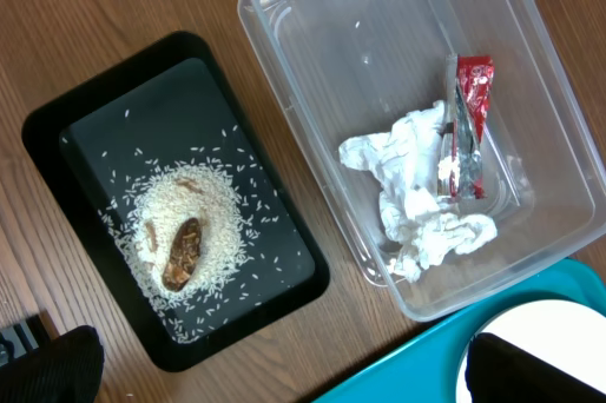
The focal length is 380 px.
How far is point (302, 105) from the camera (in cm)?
35.5
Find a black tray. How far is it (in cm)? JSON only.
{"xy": [158, 106], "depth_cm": 36.9}
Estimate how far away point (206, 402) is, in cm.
39.7
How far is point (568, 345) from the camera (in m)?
0.399
